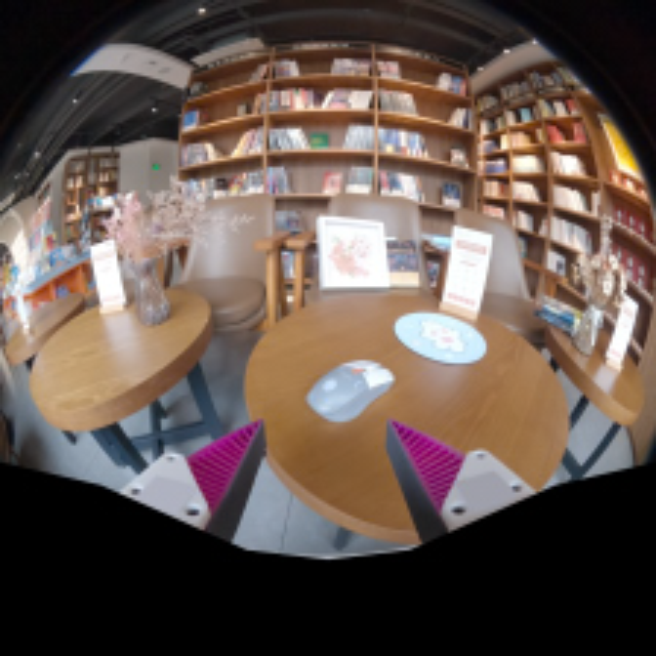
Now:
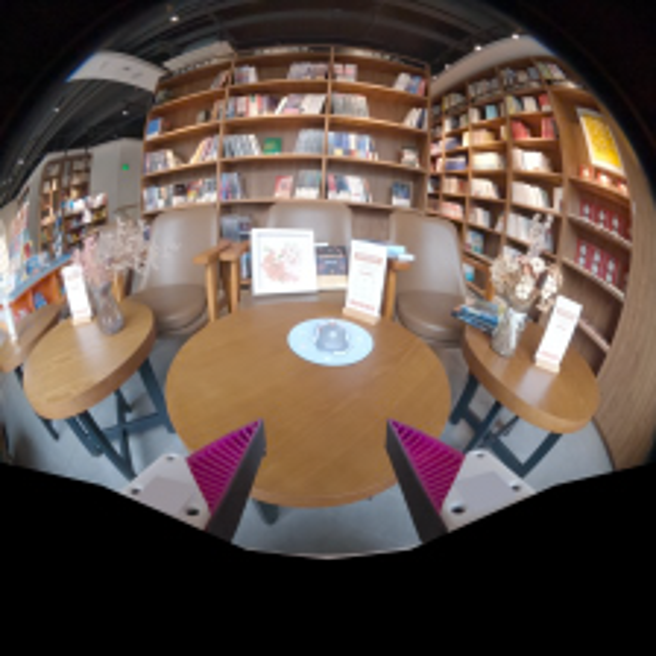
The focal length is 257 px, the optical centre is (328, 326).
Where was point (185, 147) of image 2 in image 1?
[226, 141]
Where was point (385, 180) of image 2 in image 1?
[434, 179]
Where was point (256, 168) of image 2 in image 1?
[303, 163]
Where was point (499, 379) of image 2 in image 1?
[587, 375]
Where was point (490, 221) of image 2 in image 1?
[533, 224]
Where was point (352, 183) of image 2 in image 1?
[405, 180]
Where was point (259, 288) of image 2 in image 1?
[327, 281]
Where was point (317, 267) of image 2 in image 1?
[388, 262]
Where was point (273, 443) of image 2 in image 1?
hidden
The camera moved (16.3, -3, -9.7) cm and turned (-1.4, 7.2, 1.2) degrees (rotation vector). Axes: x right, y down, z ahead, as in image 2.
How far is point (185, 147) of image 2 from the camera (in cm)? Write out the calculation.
Match in image 1: (226, 141)
Lens distortion: too large to triangulate
Depth by eye ≈ 167.1 cm
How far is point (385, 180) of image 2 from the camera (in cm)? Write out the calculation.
Match in image 1: (434, 179)
Lens distortion: too large to triangulate
Depth by eye ≈ 203.2 cm
